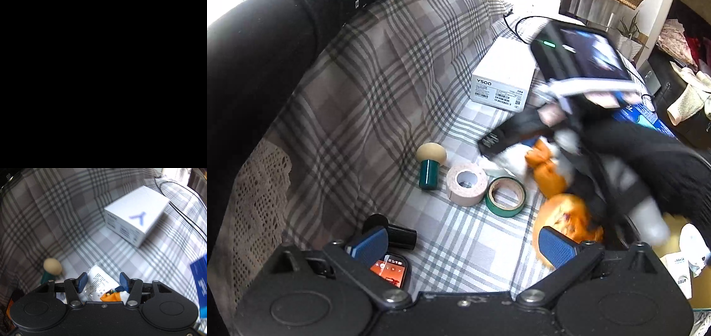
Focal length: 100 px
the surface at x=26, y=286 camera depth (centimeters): 15.7
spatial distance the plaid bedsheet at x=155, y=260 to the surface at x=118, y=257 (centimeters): 7.6
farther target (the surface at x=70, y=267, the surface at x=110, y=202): surface at x=110, y=202
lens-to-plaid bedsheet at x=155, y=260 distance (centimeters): 17.7
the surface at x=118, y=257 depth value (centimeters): 18.7
